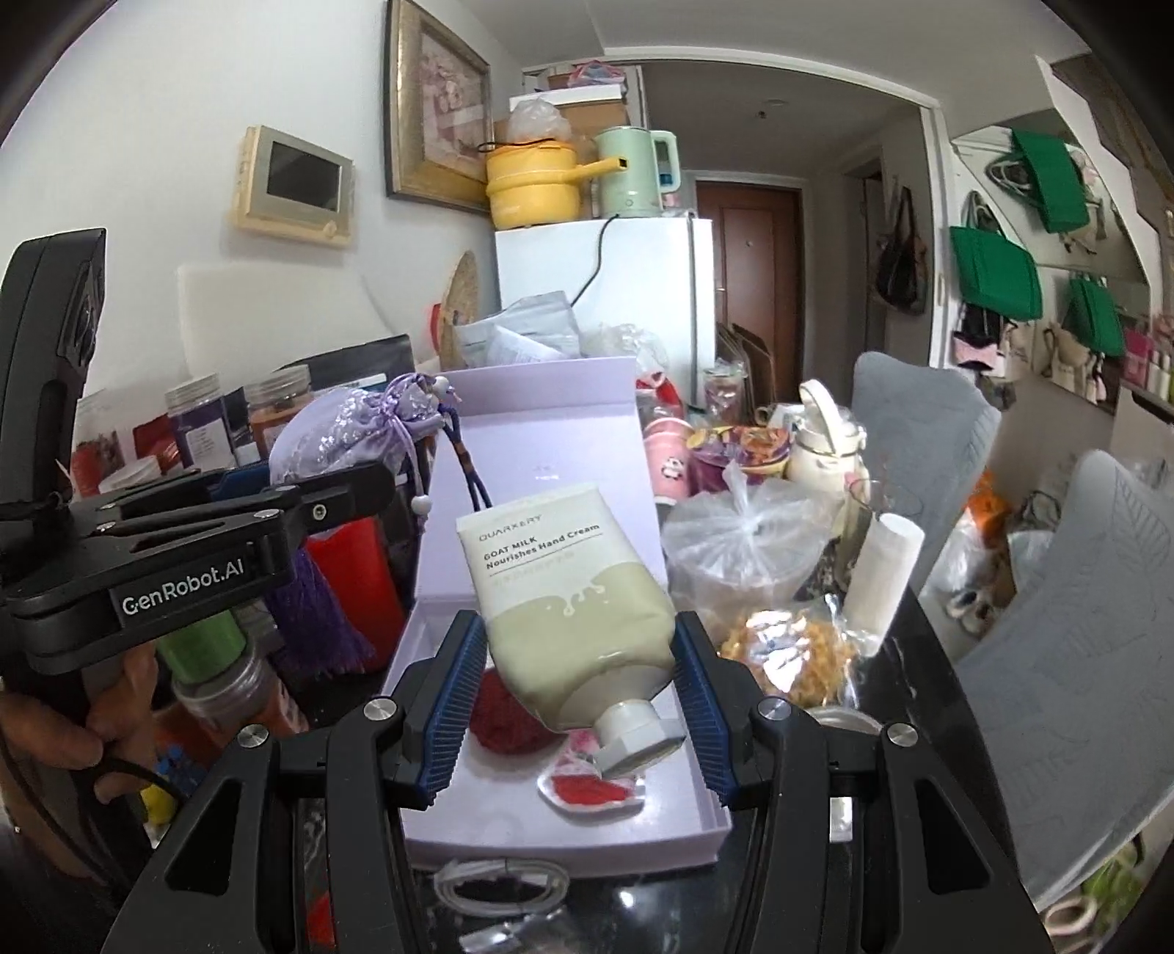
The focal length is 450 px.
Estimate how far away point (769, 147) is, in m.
2.11
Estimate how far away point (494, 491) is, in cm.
44.0
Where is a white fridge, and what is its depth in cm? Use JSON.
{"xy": [654, 279], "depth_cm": 93.1}
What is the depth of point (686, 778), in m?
0.27
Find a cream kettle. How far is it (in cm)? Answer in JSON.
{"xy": [825, 461], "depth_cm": 46.0}
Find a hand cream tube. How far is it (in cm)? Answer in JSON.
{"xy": [580, 621], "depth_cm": 11.2}
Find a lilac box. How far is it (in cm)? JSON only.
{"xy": [548, 425], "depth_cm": 48.6}
